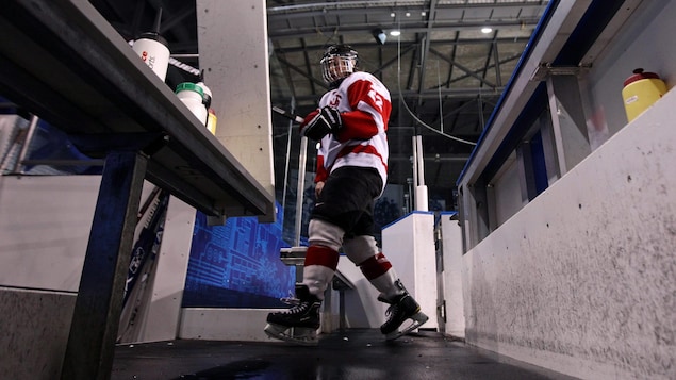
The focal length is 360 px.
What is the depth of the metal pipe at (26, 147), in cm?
229.3
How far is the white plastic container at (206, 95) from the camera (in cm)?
98.3
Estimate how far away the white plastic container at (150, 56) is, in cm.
79.2
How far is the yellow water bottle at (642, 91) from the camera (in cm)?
76.3
